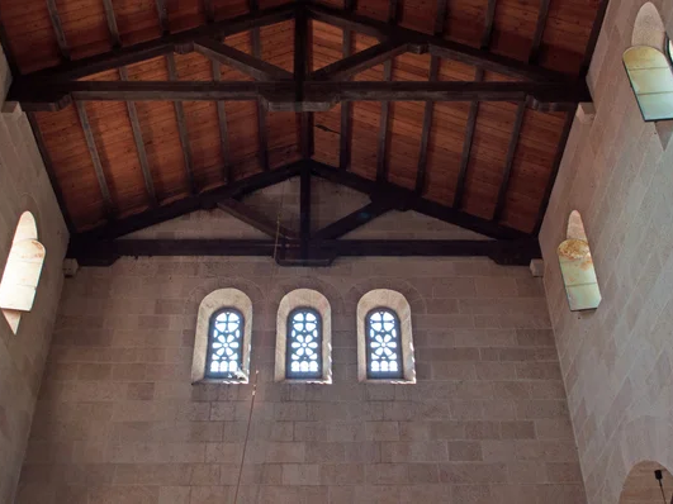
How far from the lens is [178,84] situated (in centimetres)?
908

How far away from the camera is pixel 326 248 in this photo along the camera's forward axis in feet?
35.8

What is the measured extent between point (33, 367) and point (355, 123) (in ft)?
17.2

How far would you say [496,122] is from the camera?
32.8 feet

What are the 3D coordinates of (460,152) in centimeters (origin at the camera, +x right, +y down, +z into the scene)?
(164, -131, 1063)

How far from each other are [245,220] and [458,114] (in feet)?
10.7

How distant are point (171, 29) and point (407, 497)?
602cm

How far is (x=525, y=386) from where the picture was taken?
32.0 feet

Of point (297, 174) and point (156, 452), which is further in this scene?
point (297, 174)

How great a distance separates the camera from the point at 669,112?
730 cm

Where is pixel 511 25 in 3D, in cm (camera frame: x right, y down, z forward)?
(194, -251, 894)

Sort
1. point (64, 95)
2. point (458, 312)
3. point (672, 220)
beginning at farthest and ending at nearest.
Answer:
point (458, 312)
point (64, 95)
point (672, 220)

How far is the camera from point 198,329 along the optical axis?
10.2 meters

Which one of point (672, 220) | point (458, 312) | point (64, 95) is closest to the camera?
point (672, 220)

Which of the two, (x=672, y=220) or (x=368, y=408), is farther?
(x=368, y=408)

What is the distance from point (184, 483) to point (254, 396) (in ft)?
4.22

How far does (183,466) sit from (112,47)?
4.88 metres

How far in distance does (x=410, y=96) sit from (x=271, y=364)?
3.62m

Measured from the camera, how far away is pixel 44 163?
9.76m

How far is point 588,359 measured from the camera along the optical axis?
8.96 metres

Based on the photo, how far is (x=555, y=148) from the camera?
32.3 feet

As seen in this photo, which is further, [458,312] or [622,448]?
[458,312]

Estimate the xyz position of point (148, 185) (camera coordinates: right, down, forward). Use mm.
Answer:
(-2556, -907, 10897)
